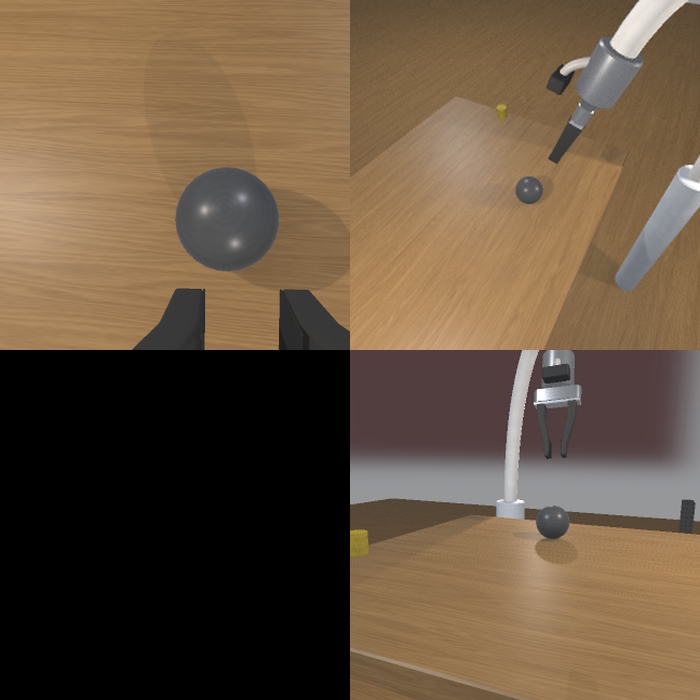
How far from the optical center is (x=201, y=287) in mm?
299

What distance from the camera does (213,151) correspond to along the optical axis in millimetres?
324

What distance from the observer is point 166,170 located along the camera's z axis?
0.326 meters

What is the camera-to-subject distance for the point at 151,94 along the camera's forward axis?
34.5 centimetres

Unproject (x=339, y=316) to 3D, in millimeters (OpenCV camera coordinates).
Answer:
(110, 95, 279)

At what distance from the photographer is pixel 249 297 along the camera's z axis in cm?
29.2

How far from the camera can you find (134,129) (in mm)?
339

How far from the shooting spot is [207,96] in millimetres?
337

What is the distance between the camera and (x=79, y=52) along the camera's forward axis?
0.366 meters

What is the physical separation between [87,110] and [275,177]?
159 millimetres

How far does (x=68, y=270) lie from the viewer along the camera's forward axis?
318 mm

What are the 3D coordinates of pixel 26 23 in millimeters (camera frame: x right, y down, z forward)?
(-128, -131, 382)

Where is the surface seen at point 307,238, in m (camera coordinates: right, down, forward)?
(0.094, 0.045, 0.296)
